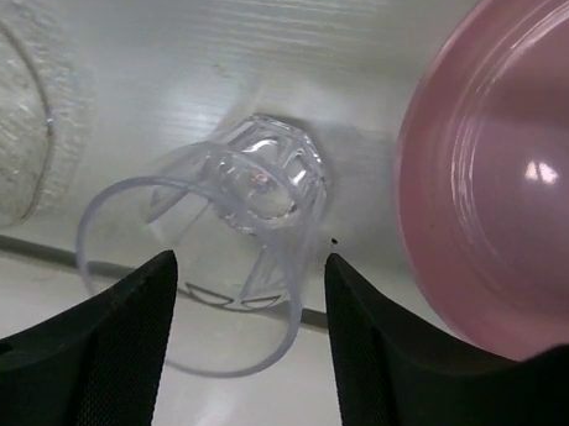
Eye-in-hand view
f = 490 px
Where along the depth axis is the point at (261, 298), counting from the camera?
26.4 centimetres
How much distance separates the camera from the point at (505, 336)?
21.8 centimetres
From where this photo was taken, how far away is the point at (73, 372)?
7.1 centimetres
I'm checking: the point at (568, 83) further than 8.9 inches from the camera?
nope
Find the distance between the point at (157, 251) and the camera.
27.5 centimetres
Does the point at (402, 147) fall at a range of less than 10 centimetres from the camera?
nope
